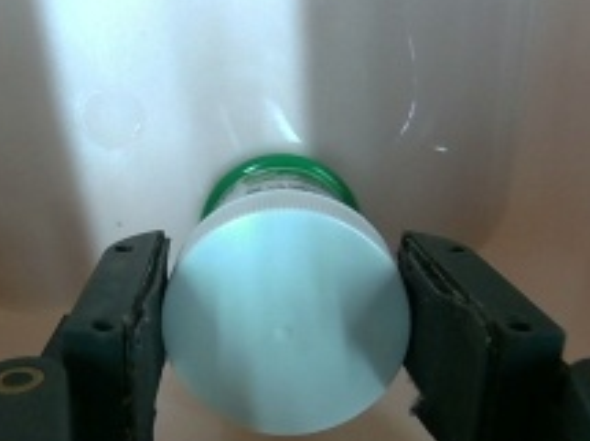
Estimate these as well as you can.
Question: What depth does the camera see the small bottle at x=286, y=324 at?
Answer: 8.7 centimetres

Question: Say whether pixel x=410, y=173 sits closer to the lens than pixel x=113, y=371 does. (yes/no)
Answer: no

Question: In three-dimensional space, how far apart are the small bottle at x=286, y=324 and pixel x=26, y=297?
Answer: 9.1 centimetres

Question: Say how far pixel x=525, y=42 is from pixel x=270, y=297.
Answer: 9.3 centimetres

